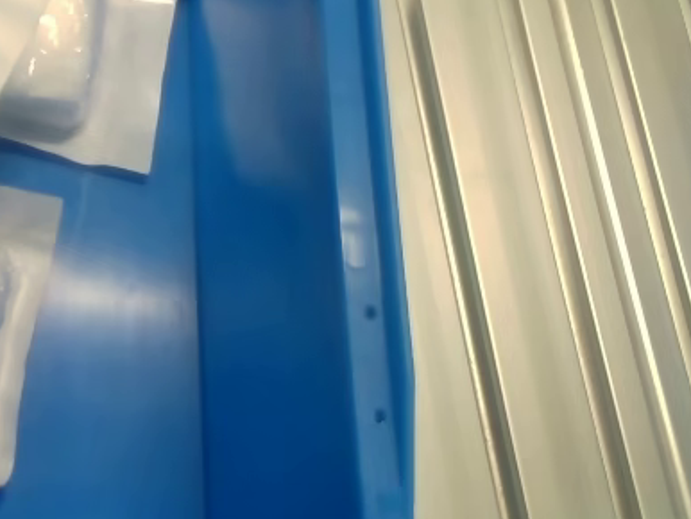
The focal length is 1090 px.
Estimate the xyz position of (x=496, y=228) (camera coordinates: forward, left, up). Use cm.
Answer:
(37.7, -5.2, 1.1)

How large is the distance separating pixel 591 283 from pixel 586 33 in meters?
0.100

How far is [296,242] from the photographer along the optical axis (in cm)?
24.3

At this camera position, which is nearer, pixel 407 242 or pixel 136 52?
pixel 136 52

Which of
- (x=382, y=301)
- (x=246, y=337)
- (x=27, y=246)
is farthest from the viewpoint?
(x=27, y=246)

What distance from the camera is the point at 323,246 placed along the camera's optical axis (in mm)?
226

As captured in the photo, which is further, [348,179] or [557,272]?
[557,272]

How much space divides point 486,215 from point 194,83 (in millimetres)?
109

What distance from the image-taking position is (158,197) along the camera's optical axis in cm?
33.1

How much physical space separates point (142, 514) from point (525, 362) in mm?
137

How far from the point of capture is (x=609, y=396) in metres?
0.371

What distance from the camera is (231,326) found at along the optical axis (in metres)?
0.291

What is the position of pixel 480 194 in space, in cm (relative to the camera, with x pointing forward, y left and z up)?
(37.9, -4.6, 2.2)

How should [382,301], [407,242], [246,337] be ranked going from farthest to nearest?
[407,242] > [246,337] > [382,301]

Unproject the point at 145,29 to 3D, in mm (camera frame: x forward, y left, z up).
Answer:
(341, 63, 72)

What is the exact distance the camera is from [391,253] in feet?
0.706

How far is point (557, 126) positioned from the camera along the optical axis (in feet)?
1.314

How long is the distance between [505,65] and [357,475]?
0.765 feet

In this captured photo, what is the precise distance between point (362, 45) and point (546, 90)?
18.7 centimetres

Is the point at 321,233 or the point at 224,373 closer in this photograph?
the point at 321,233

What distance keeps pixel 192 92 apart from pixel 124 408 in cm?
10.4

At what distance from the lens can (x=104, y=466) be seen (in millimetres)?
301

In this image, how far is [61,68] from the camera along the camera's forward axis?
302mm
